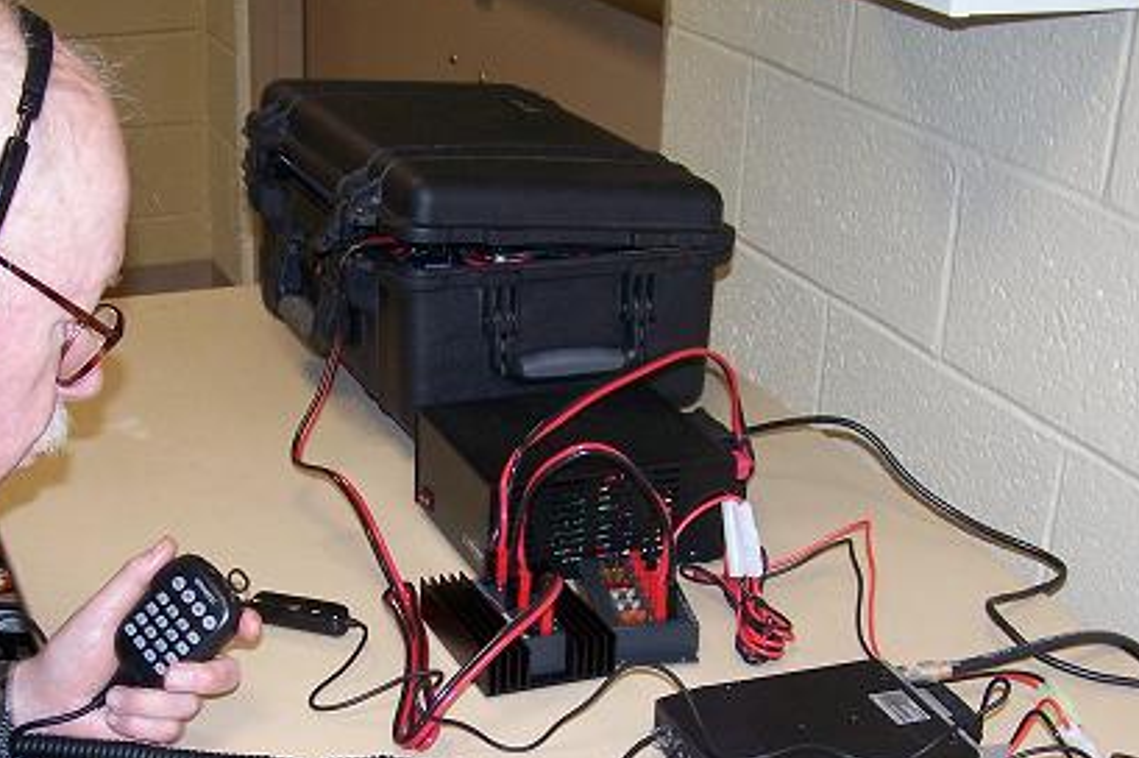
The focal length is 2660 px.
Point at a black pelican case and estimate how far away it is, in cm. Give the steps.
Location: (474, 238)
Edge pixels: (246, 188), (708, 294)
Size in pixels = sqrt((708 - 246)^2 + (294 - 188)^2) = 474 px
True size ≈ 32.1 cm
Depth = focal length * true size / size in pixels = 2660 * 32.1 / 474 = 180.1 cm
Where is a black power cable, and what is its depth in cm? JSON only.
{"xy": [1023, 592], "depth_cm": 168.7}
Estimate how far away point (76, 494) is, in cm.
180.4
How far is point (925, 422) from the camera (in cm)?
185.5
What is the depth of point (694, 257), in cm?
181.3
